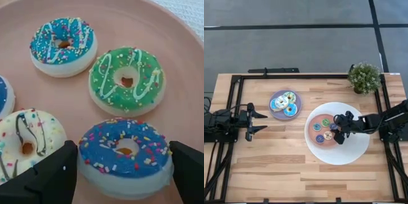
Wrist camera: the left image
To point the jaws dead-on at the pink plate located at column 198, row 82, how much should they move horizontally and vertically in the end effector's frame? 4.8 cm to the right, 3.1 cm up
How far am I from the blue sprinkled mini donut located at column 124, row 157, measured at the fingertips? 1.4 cm
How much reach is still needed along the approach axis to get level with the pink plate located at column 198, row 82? 2.7 cm
